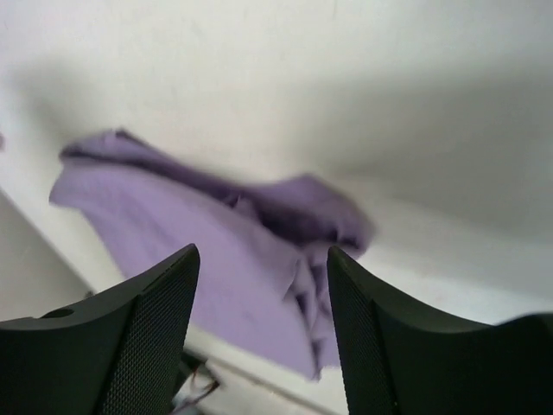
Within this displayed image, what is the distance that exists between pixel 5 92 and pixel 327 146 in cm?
33.5

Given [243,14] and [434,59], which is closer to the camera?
[434,59]

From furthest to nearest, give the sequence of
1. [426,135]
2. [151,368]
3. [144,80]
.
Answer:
[144,80]
[426,135]
[151,368]

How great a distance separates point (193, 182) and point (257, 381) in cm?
39.4

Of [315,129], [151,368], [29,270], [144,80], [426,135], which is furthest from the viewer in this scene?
[29,270]

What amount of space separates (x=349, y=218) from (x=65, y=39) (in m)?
0.222

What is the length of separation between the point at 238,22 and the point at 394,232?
5.24 inches

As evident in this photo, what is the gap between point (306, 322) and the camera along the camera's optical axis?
0.843 feet

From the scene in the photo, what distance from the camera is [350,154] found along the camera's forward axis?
0.170 metres

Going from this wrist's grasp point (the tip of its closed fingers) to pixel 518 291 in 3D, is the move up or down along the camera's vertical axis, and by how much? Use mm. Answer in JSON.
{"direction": "down", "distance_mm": 24}

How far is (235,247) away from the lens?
21.6cm

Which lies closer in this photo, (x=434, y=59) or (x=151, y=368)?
(x=151, y=368)

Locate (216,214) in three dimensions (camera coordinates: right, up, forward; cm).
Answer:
(-3.8, -0.1, 21.6)

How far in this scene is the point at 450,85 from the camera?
0.127 m

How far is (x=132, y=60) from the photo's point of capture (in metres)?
0.205

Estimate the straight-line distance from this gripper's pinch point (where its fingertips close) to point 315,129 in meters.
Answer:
0.067

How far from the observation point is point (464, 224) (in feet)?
0.531

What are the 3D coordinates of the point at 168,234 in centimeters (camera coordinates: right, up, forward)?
(-8.5, -1.7, 26.4)

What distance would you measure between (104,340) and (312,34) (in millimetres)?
134

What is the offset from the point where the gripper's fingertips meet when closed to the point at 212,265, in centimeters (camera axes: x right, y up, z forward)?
(-4.1, -2.3, 10.4)

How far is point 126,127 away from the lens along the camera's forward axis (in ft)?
0.842

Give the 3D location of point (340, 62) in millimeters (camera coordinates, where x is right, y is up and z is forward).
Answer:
(27, 64, 143)

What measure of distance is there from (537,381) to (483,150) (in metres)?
0.124

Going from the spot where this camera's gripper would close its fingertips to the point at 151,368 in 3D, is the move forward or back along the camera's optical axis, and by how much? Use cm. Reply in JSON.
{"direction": "back", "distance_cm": 5.8}

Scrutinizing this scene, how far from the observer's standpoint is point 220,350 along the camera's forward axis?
1.702 ft

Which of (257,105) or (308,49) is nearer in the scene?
(308,49)

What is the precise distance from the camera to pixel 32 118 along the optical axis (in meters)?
0.332
